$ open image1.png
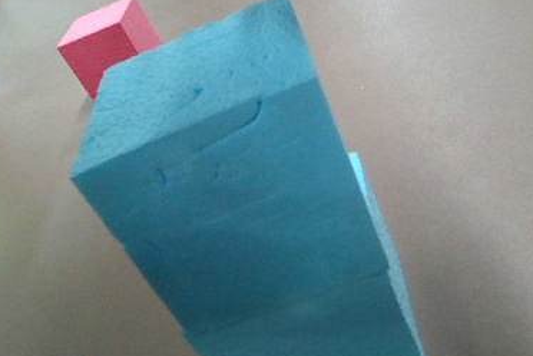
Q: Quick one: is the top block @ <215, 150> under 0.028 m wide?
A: no
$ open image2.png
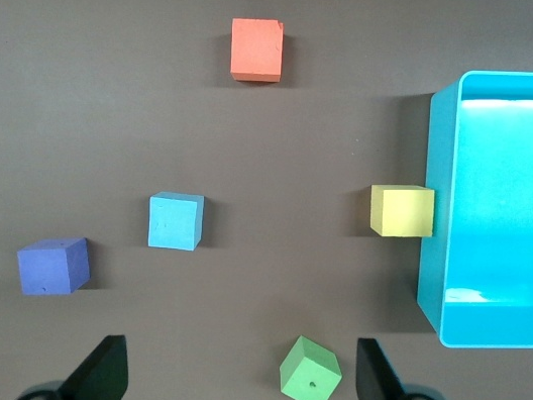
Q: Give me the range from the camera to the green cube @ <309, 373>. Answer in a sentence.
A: The camera is separated from the green cube @ <309, 373> by 0.516 m.
